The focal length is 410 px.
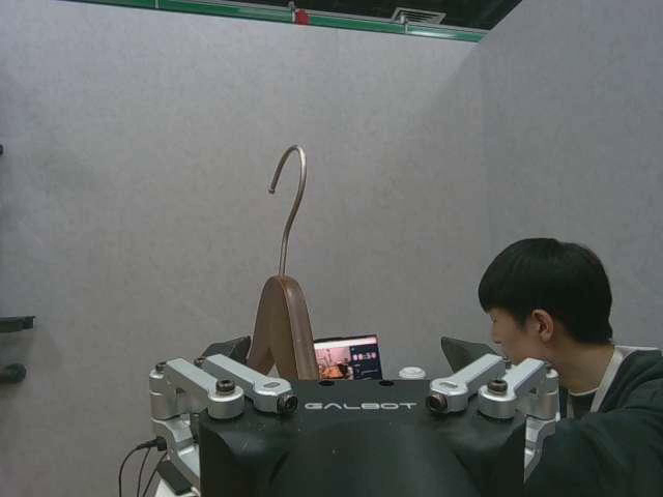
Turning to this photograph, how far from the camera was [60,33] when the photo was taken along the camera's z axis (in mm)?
1348

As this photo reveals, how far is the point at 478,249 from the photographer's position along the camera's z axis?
1.67 meters

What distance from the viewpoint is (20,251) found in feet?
4.24

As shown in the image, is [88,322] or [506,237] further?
[506,237]

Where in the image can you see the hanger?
(285,322)

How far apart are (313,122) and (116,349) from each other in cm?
106.1

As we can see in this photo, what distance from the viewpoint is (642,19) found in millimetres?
1057

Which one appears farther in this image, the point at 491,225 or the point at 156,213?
the point at 491,225

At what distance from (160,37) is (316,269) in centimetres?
99.6

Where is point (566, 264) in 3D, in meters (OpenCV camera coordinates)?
(0.406, 0.022, 0.686)

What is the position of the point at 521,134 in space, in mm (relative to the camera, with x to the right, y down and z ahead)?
(719, -436, 1495)

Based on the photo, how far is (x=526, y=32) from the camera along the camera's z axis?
1.45 m

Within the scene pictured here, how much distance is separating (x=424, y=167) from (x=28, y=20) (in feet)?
4.83

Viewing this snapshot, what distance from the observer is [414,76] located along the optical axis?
5.397 feet

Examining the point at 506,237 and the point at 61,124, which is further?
the point at 506,237

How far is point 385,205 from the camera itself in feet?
5.21

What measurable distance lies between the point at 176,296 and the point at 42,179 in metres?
0.57

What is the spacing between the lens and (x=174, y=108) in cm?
142.3
